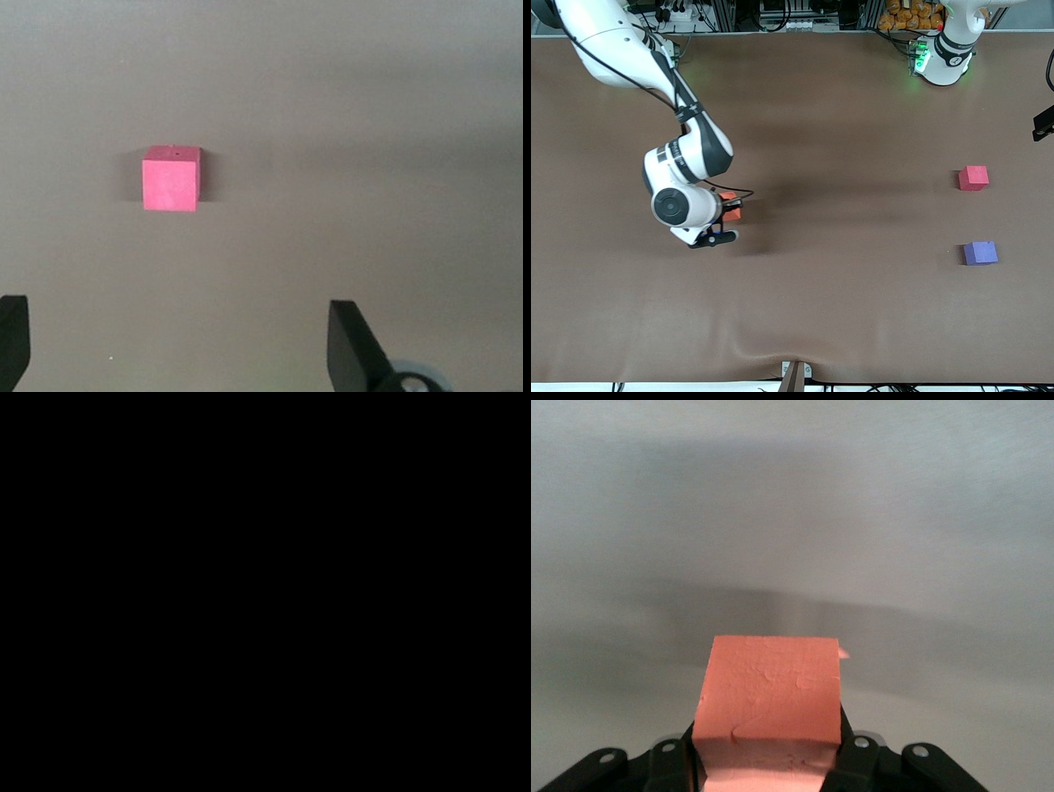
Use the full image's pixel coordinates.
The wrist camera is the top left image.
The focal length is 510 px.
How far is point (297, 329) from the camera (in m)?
0.671
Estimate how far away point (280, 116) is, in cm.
60.3
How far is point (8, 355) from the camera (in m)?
0.137
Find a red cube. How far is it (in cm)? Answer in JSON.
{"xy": [172, 178], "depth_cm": 56.8}
